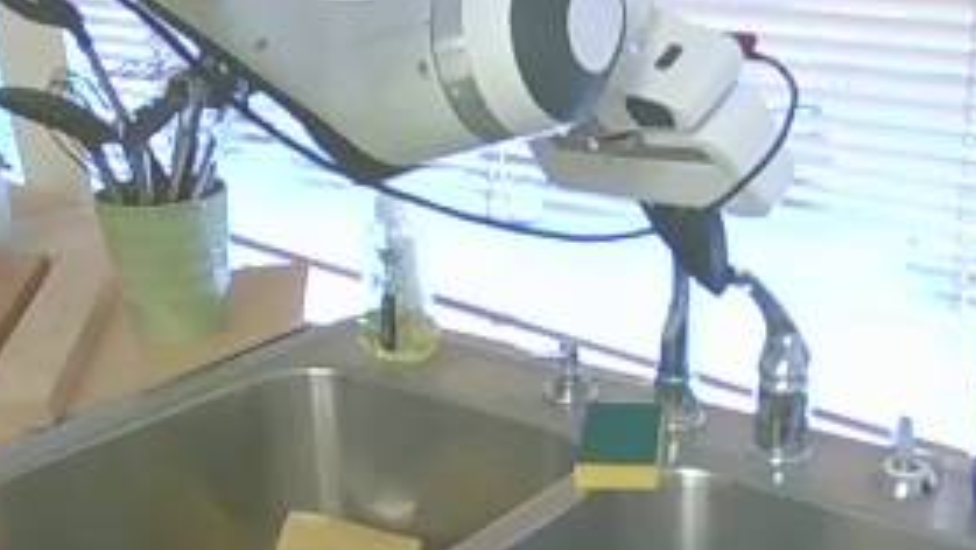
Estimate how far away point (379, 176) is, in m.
0.778
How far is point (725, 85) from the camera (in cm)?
79.4
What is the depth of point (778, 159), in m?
0.824
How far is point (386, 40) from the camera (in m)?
0.720
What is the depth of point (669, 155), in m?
0.850
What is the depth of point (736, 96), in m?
0.806
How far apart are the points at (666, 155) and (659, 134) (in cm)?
3.8
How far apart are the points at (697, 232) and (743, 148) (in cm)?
11.5
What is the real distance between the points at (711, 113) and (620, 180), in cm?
11.7
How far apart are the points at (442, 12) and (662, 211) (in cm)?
25.3
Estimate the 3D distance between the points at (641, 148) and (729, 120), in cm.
8.1
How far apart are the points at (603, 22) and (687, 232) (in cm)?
21.8
